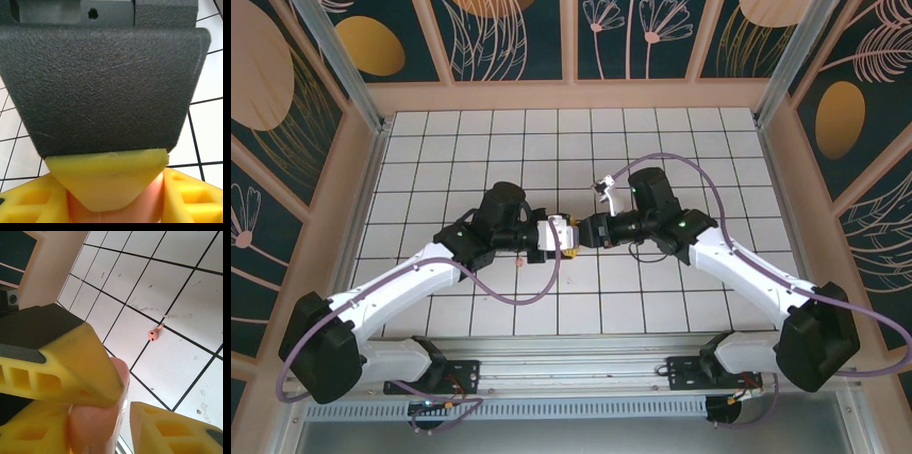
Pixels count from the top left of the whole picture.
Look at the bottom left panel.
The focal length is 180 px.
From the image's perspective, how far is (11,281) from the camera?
1.915 ft

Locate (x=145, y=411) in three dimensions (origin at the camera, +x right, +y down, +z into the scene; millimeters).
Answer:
(14, 29, 78)

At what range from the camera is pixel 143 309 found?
35.1 centimetres

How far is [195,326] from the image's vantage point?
0.278 m

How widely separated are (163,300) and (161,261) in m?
0.082

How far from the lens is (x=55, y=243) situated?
0.599 m

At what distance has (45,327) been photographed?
0.239 ft

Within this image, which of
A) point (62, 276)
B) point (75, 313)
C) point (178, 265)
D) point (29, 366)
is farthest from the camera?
point (62, 276)

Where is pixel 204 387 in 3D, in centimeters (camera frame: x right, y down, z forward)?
(12.2, 5.9, 25.1)

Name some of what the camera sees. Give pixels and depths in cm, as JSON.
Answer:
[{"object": "case", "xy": [92, 421], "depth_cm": 7.5}]

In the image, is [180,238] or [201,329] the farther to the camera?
[180,238]

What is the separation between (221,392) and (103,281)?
0.344 metres

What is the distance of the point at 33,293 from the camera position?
0.637 m

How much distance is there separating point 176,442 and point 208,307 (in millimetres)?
256

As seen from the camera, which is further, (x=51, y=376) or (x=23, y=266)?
(x=23, y=266)

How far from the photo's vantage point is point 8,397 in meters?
0.121

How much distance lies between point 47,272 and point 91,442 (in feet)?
2.168

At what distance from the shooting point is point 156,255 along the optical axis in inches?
14.10
